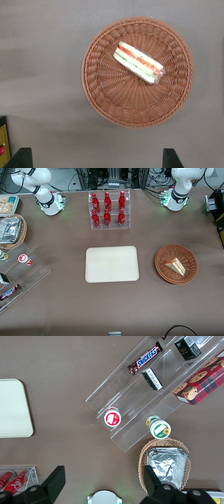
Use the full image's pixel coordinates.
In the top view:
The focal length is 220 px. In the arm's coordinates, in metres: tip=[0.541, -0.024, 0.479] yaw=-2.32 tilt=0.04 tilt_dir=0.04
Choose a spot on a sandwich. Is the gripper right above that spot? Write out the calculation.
Sandwich: at (139, 62)
Going straight down, the gripper lands at: (115, 76)
Offset right in the image ≈ 0.059 m
Offset up in the image ≈ 0.045 m
Image right, in the arm's axes = (cos(yaw), sin(yaw)) = (cos(-2.32), sin(-2.32)) = (-0.681, -0.732)
Image up, in the arm's axes = (-sin(yaw), cos(yaw)) = (0.732, -0.681)
Move = offset right × image right + offset up × image up = 0.059 × (-0.681, -0.732) + 0.045 × (0.732, -0.681) = (-0.007, -0.074) m
Goal = tip + move = (0.541, -0.024) + (-0.007, -0.074) = (0.534, -0.098) m
Length of the move = √((-0.007)² + (-0.074)²) = 0.074 m
Lined up (within 0.02 m)? 0.074 ≥ 0.02, so no
